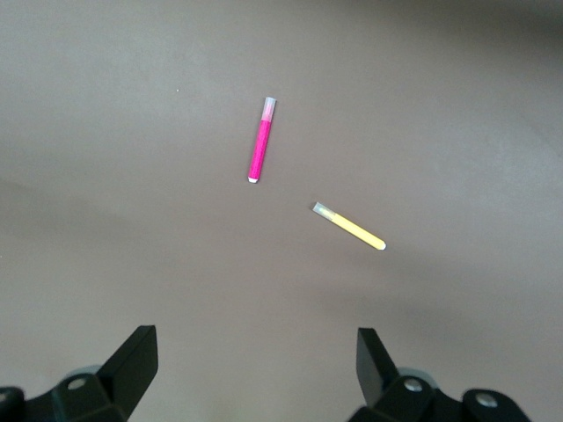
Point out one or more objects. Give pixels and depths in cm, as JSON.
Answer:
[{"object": "yellow pen", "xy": [349, 227], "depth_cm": 55.2}, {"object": "magenta pen", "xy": [261, 141], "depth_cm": 53.3}]

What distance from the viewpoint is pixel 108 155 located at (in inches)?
21.80

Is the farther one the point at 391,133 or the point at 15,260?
the point at 15,260

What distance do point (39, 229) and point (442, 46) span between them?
71.9 centimetres

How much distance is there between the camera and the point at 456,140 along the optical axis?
1.731 feet

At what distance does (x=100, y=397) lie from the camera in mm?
104

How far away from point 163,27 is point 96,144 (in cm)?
21.4

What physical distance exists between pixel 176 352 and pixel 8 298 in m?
0.316

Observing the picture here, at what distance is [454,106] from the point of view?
1.705ft

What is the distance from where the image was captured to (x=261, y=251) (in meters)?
0.570

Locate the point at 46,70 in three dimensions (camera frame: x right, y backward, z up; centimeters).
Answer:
(-37.7, -53.5, 22.5)

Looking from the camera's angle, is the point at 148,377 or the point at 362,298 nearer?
the point at 148,377

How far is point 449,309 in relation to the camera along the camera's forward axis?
573 millimetres

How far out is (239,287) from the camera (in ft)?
1.909

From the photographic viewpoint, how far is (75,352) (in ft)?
2.022

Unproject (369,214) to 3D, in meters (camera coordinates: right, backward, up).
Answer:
(0.138, -0.552, -0.004)

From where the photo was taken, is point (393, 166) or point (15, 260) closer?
point (393, 166)

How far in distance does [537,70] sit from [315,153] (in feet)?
1.161
